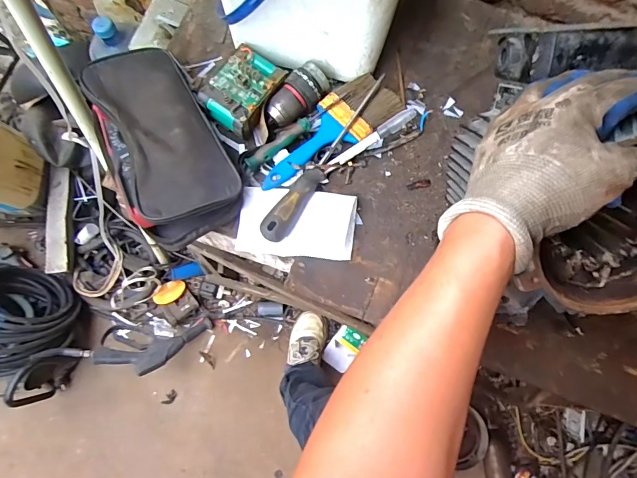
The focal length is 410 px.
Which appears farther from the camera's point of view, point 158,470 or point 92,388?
point 92,388

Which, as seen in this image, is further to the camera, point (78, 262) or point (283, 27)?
point (78, 262)

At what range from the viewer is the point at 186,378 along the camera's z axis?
1.15 metres

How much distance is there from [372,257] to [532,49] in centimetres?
24.6

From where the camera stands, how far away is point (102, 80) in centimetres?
43.1

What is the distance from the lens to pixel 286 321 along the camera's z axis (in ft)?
3.87

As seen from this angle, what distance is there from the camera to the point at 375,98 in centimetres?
47.8

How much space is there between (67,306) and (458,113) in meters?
1.06

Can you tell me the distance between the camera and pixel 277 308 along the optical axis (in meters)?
1.18

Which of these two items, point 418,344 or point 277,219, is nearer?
point 418,344

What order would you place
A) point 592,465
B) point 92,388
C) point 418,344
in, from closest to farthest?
point 418,344 < point 592,465 < point 92,388

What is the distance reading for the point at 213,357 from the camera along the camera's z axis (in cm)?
116.3

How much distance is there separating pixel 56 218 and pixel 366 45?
0.96m

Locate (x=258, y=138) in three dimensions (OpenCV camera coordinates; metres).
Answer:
(-0.072, -0.120, 0.486)

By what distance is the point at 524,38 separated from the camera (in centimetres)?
33.1

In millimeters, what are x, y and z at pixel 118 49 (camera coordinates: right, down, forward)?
(-462, -439, 937)

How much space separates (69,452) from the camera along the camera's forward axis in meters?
1.07

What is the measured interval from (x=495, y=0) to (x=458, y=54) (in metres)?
0.26

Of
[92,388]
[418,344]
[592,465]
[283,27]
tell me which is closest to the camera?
[418,344]

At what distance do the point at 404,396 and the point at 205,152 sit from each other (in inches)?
12.55

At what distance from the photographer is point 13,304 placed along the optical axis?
40.63 inches

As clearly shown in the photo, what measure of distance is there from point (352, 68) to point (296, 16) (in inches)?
3.53

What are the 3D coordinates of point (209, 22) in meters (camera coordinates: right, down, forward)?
(-0.138, -0.274, 0.513)
